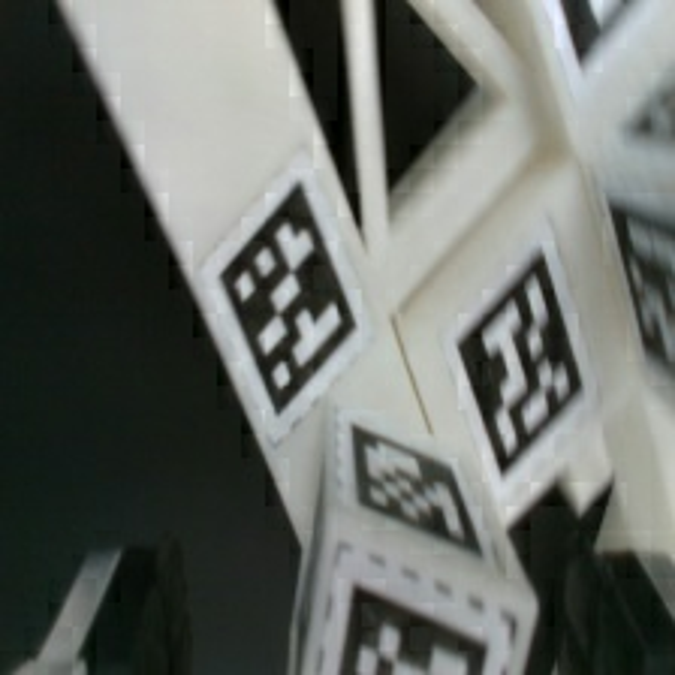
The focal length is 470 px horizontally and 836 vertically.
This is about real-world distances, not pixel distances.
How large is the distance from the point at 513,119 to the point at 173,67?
6.9 centimetres

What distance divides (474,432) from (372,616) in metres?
0.043

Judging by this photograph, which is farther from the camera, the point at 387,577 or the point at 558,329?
the point at 558,329

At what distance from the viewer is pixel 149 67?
3.46 inches

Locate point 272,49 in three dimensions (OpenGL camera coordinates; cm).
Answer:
(-1.3, 2.9, -8.8)

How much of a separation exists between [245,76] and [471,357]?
5.5 centimetres

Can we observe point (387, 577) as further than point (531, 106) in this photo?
No

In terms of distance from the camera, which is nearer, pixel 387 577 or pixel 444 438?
pixel 387 577

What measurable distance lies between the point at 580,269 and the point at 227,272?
7.2 centimetres

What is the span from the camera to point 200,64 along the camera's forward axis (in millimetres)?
88

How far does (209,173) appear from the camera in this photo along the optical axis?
91 mm

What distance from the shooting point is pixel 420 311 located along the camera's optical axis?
3.97 inches

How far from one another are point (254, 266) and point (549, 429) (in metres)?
0.066

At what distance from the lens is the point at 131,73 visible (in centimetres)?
8.8

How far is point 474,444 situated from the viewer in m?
0.103

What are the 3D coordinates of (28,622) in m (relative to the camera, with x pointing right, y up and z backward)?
(-0.128, -0.066, -0.193)

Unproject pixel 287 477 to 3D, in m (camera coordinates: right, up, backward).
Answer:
(-0.012, -0.017, -0.101)

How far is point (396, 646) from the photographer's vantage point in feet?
0.226

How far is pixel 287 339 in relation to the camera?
9.7cm

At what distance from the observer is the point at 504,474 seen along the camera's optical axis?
10.4 centimetres
